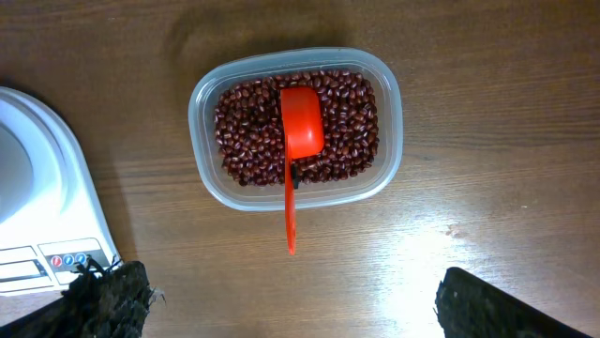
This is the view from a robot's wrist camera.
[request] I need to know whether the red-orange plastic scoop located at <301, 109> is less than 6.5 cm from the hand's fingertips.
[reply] No
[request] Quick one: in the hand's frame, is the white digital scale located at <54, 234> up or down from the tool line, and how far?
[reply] Down 12.2 cm
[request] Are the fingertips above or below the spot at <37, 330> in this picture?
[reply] Above
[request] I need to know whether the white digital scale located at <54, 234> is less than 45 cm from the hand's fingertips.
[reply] Yes
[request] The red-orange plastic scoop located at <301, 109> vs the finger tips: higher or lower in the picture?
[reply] Higher
